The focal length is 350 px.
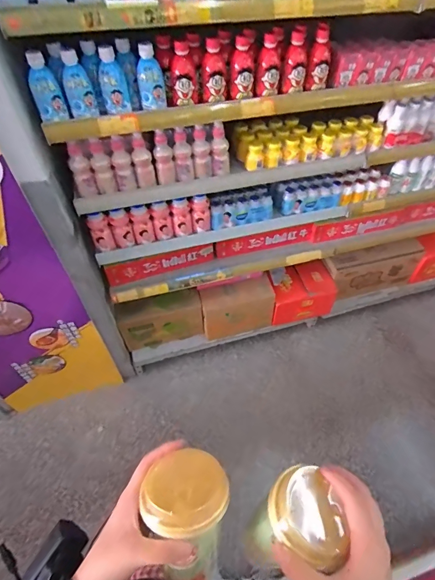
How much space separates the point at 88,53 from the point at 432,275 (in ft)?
5.680

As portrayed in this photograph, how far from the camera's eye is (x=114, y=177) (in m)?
0.960

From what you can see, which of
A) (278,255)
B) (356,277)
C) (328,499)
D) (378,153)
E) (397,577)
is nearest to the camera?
(328,499)

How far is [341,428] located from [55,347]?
118.9cm

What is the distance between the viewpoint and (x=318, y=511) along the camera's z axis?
29.8 centimetres

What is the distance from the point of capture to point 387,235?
1.516 meters

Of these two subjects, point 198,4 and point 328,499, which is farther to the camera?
point 198,4

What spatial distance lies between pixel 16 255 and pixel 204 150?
569 millimetres

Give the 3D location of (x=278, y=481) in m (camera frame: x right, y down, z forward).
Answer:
(0.058, 0.181, 0.322)

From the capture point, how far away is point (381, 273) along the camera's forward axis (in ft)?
5.490

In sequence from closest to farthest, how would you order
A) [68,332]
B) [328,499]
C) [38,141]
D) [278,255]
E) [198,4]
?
[328,499] → [198,4] → [38,141] → [68,332] → [278,255]

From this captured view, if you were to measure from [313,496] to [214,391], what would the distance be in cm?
132.2

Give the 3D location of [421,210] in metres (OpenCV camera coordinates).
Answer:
(0.868, -0.339, 1.467)

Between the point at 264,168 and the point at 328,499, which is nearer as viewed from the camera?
the point at 328,499

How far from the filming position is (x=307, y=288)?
62.42 inches

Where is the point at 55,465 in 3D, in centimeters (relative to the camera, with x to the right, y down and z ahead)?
(-62.9, 68.7, 138.4)

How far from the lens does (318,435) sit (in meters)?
1.452

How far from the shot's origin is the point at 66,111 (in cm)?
81.3

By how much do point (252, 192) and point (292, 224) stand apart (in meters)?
0.205

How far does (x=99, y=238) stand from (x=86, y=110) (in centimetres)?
36.2

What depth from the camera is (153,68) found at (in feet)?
2.617

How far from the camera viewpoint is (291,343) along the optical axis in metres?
1.674

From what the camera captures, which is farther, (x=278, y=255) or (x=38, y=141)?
(x=278, y=255)
